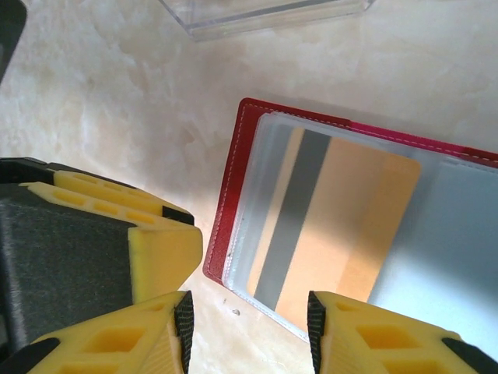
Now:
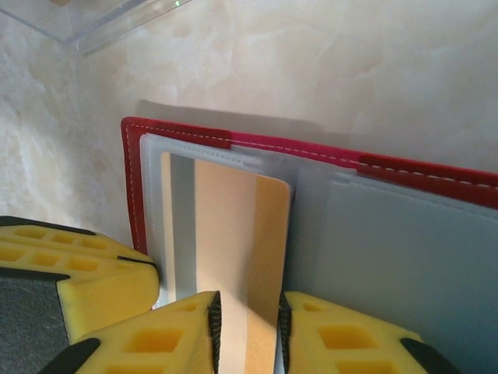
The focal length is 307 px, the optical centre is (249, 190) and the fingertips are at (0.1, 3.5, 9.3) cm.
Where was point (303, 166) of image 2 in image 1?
[417, 152]
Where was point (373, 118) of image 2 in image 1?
[473, 126]
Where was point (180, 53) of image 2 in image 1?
[305, 55]
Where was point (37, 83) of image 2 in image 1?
[126, 57]
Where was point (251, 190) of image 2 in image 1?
[381, 166]
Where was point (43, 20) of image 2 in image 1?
[153, 5]
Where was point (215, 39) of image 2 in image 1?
[343, 50]
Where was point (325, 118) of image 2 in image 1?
[432, 122]
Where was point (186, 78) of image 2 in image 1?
[306, 75]
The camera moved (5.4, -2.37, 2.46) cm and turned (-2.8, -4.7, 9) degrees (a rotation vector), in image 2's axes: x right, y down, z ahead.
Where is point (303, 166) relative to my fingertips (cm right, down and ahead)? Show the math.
In image 1: (417, 152)
Lens distortion: small
Corrected for the turn = (417, 152) rotated by (2.8, 4.7, -9) degrees = (443, 105)
Parallax in x = 443 - 303 = 140 px
Pixels from centre = 443 - 249 = 194 px
Depth = (focal length * move right - pixels from centre * move ahead) / parallax = (307 * 5.4 - 194 * 2.46) / 140 = (1657.8 - 477.24) / 140 = 1180.56 / 140 = 8.4 cm
Right of the camera = (x - centre x) * depth / focal length = (303 - 249) * 8.4 / 307 = 1.5 cm
Down from the camera = (y - centre y) * depth / focal length = (166 - 190) * 8.4 / 307 = -0.7 cm
From the fingertips = (right, down, depth) - fingertips = (1.5, -0.7, 8.4) - (0.1, 3.5, 9.3) = (1.4, -4.2, -0.9) cm
Would the fingertips close on that exact spot? no
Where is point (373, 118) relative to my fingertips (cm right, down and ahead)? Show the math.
In image 1: (473, 126)
Lens distortion: small
Corrected for the turn = (473, 126) rotated by (2.8, 4.7, -9) degrees = (502, 66)
Parallax in x = 502 - 373 = 129 px
Pixels from centre = 502 - 249 = 253 px
Depth = (focal length * move right - pixels from centre * move ahead) / parallax = (307 * 5.4 - 253 * 2.46) / 129 = (1657.8 - 622.38) / 129 = 1035.42 / 129 = 8.0 cm
Right of the camera = (x - centre x) * depth / focal length = (373 - 249) * 8.0 / 307 = 3.2 cm
Down from the camera = (y - centre y) * depth / focal length = (118 - 190) * 8.0 / 307 = -1.9 cm
From the fingertips = (right, down, depth) - fingertips = (3.2, -1.9, 8.0) - (0.1, 3.5, 9.3) = (3.1, -5.4, -1.3) cm
Would the fingertips close on that exact spot? no
